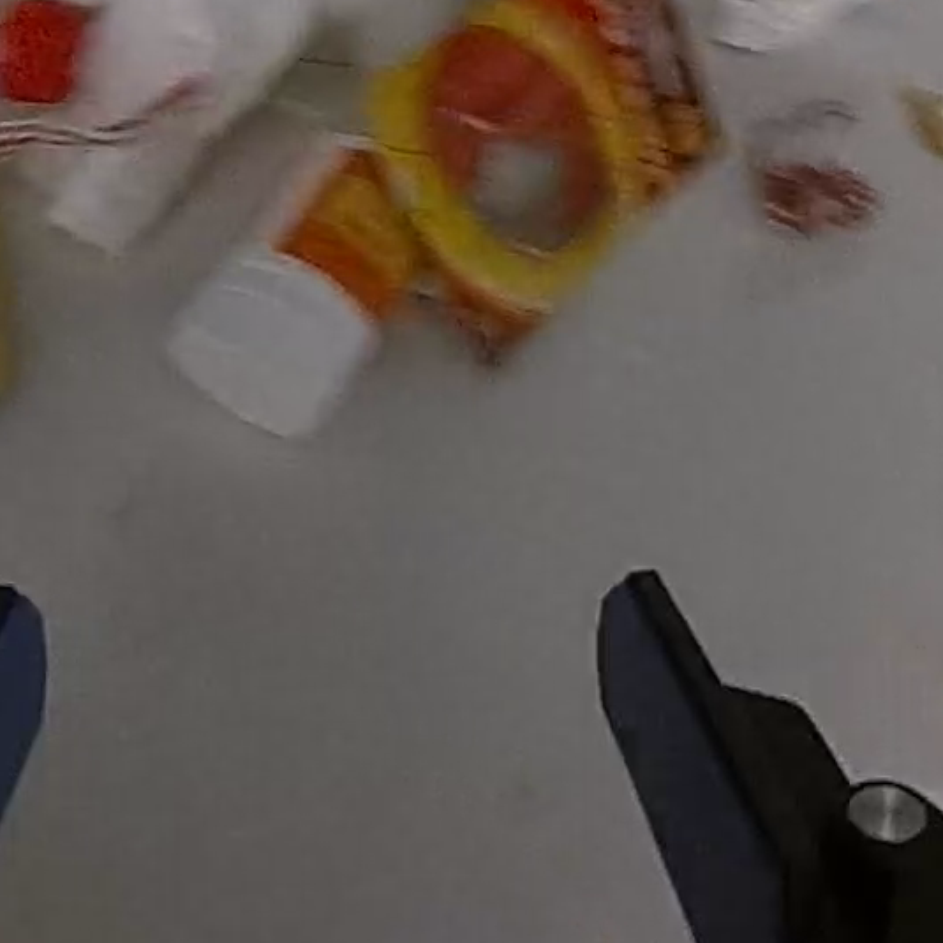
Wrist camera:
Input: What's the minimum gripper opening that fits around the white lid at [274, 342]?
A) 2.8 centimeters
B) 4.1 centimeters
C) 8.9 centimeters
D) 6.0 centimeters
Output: B) 4.1 centimeters
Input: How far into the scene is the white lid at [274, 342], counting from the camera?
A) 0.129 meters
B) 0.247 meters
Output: B) 0.247 meters
